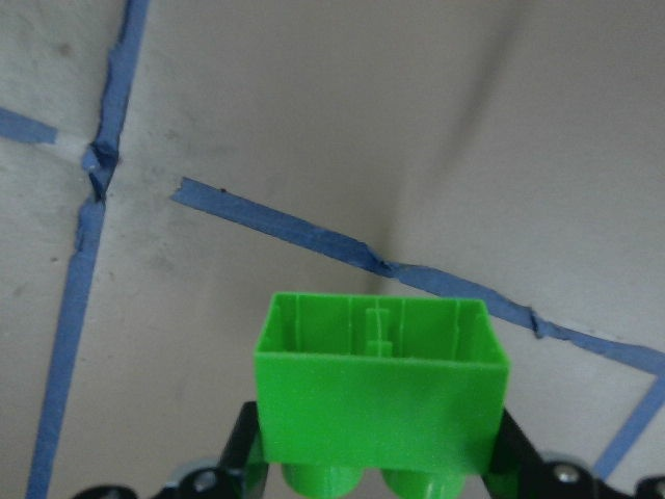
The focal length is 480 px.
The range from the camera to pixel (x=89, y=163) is 176 mm.
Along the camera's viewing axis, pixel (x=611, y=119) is 164 mm out.
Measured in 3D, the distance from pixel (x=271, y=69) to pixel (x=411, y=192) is 65 mm.
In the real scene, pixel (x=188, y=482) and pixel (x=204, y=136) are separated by 114 mm, point to point.
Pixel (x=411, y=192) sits 176 mm from the camera.
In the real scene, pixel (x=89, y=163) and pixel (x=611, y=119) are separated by 184 mm, point to point.
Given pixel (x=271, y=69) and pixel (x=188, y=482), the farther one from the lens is pixel (x=271, y=69).
